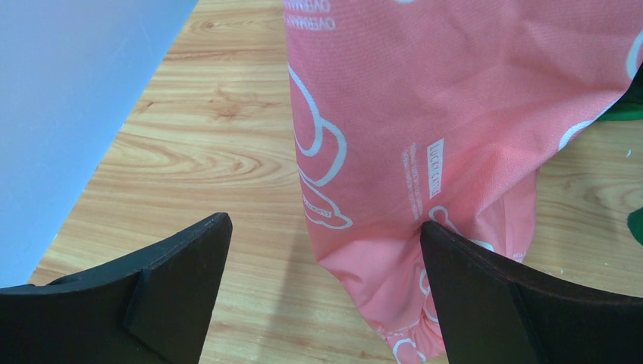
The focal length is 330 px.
Q1. Left of the end effector or right of it, where's the pink garment near 450,89?
A1. Right

